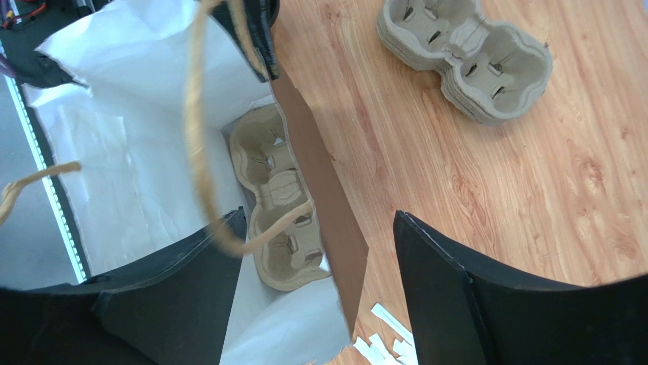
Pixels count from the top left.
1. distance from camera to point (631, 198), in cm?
46.4
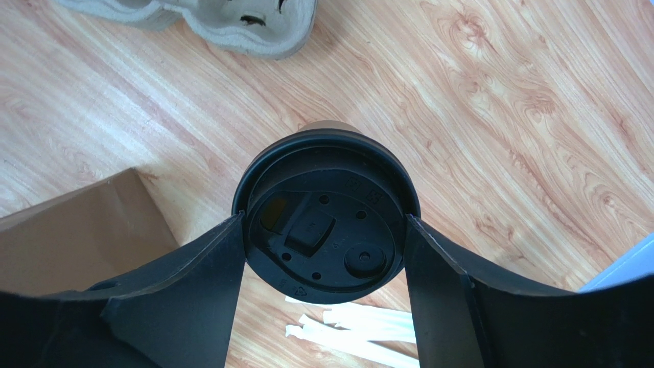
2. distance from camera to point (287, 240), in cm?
14.3
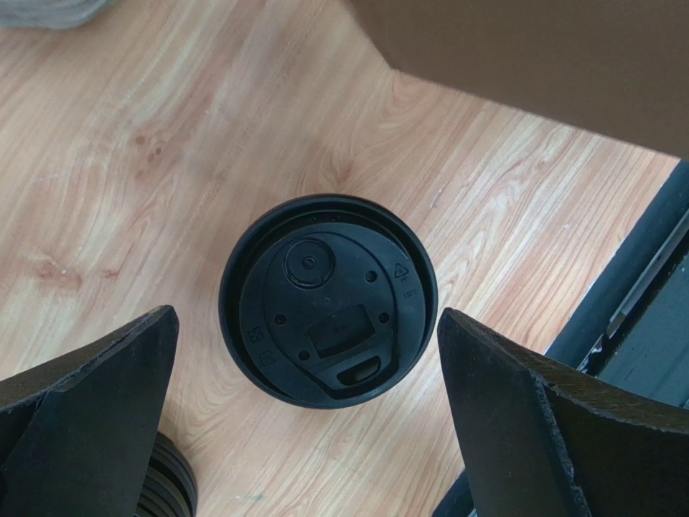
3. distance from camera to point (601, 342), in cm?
31.6
